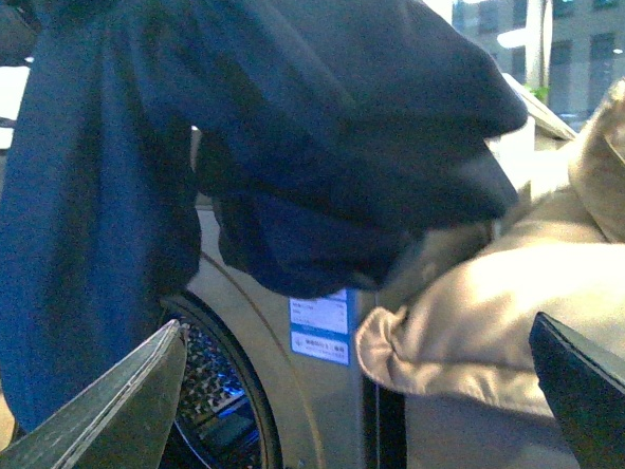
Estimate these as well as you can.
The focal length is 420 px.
1. At which pixel can you see the machine, and how far away, in centimeters?
(323, 397), 39.9cm
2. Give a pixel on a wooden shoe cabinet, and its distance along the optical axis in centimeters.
Wooden shoe cabinet not found.
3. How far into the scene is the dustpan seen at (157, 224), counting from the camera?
Can't see any dustpan.
